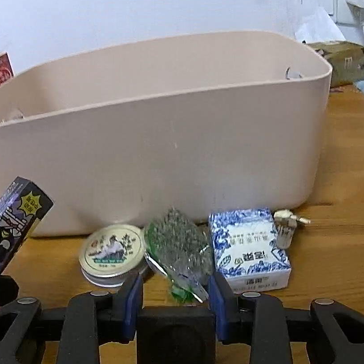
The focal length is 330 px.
> What's the distance from my viewpoint to the blue-and-white packet near [250, 247]? No need to be exact.
8 inches.
> Camera-to-spot at [61, 322] range? No need to be exact.
3 inches.
> Order the small black cube near [175, 340] and the tiny bottle near [285, 229] by distance to the camera: which is closest?
The small black cube.
> Depth reading at the round tin near [113, 253]? No need to be exact.
9 inches.
> distance from camera to the spot at [275, 308]? No need to be exact.
3 inches.
